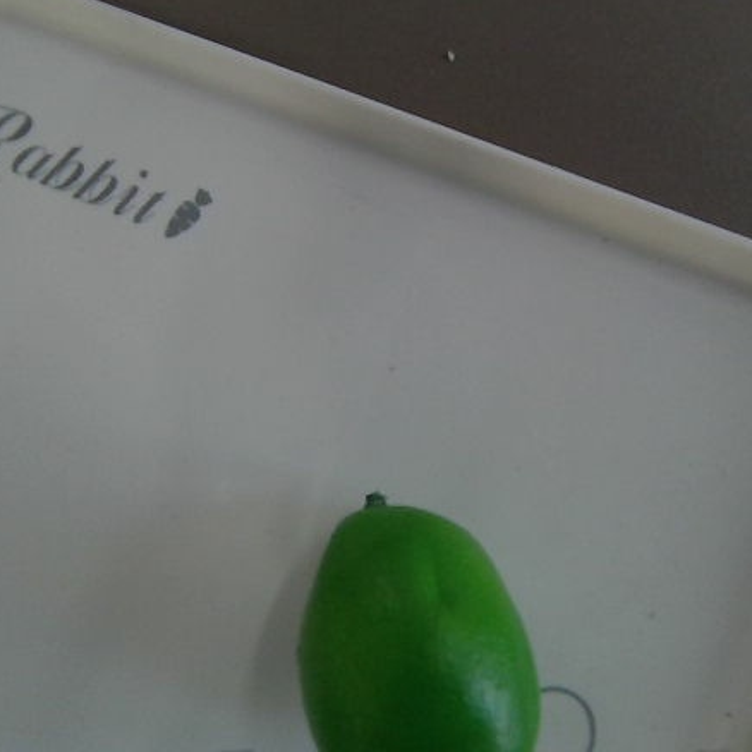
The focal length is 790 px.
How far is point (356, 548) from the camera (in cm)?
17.8
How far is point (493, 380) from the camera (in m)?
0.214
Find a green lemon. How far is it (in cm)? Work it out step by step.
Pixel: (412, 653)
Edge pixels: (303, 622), (521, 622)
Size in the image = 521 - 303 = 218 px
Actual size: about 4.8 cm
Depth = focal length * actual size / size in the image = 790 * 4.8 / 218 = 17.4 cm
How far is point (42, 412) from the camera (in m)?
0.229
